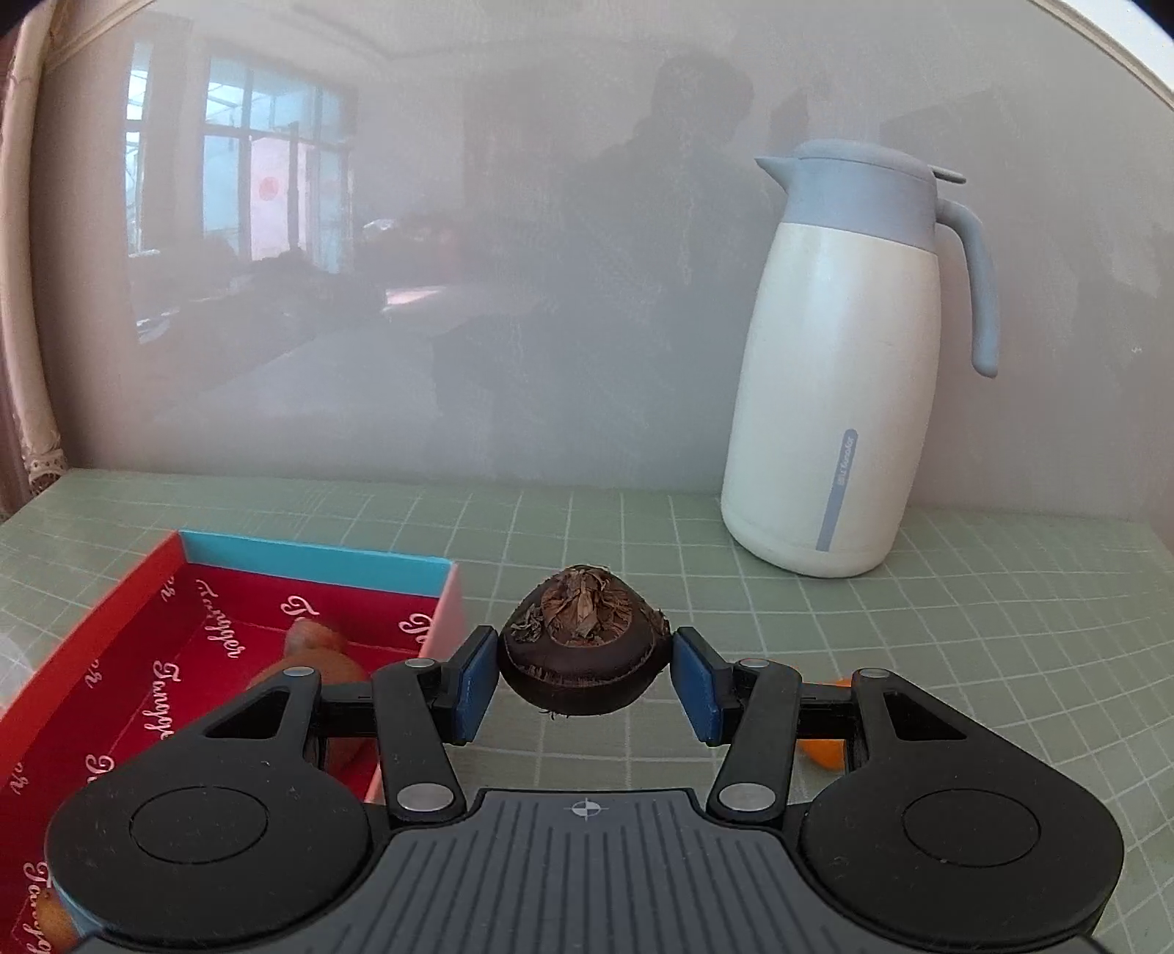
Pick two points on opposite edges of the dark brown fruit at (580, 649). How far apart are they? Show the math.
Real size ≈ 3.9 cm
Edges: (535, 705), (630, 588)
Size in pixels = √((630 - 535)² + (705 - 588)²) = 151 px
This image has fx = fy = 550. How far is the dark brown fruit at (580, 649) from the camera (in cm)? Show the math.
Distance from the camera = focal length · real size / size in pixels = 550 · 3.9 / 151 = 14.2 cm
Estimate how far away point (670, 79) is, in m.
0.294
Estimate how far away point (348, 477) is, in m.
0.444
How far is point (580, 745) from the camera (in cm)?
21.3
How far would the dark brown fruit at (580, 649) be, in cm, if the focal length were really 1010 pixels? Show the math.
Distance from the camera = focal length · real size / size in pixels = 1010 · 3.9 / 151 = 26.1 cm
